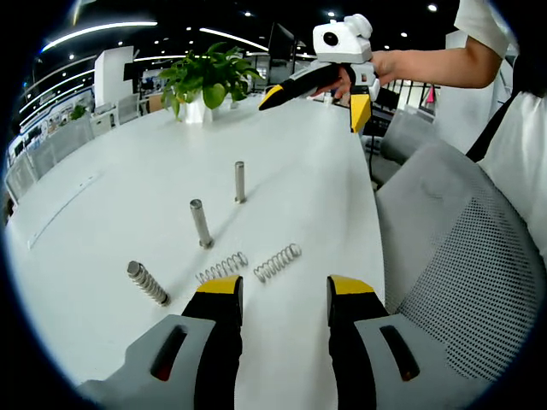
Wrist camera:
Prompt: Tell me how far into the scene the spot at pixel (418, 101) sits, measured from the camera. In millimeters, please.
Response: Maybe 3239 millimeters.

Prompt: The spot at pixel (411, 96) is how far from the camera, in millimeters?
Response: 3526 millimeters.

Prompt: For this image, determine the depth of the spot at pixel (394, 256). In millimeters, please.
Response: Estimated at 206 millimeters.

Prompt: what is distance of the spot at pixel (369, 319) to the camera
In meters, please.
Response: Close to 0.062 meters.

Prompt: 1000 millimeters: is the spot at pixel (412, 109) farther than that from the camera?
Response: yes

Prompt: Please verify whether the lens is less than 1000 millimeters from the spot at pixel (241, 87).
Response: yes

